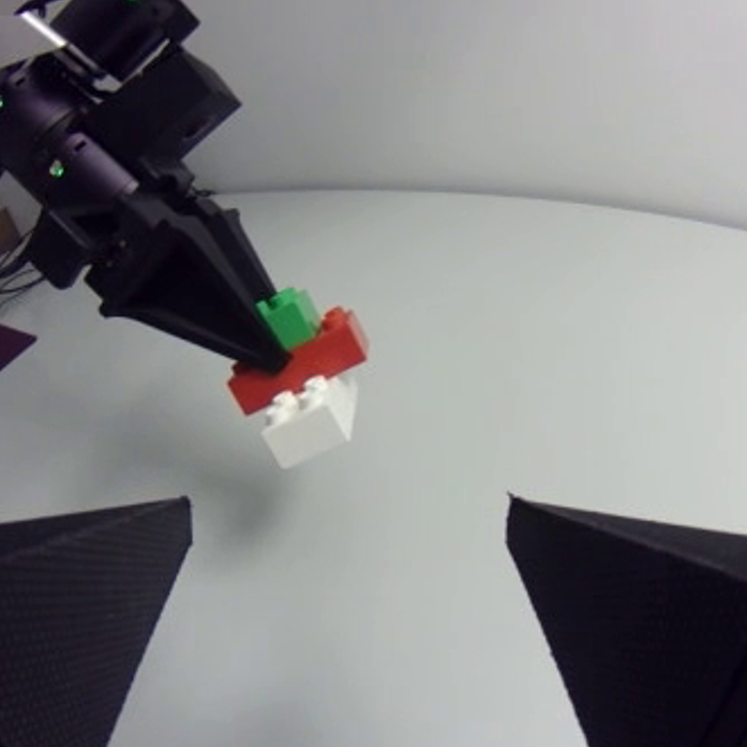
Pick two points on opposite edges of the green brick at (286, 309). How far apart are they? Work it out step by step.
True size ≈ 2.5 cm
Edge pixels: (276, 292), (305, 341)
Apparent size = √((305 - 276)² + (341 - 292)²) = 57 px
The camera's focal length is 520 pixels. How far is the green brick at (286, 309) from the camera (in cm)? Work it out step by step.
Distance from the camera = focal length · true size / apparent size = 520 · 2.5 / 57 = 22.8 cm
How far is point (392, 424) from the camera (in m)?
0.397
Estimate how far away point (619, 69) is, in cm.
51.4
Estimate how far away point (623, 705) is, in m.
0.060
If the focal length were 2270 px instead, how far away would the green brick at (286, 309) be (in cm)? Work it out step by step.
Distance from the camera = focal length · true size / apparent size = 2270 · 2.5 / 57 = 99.6 cm
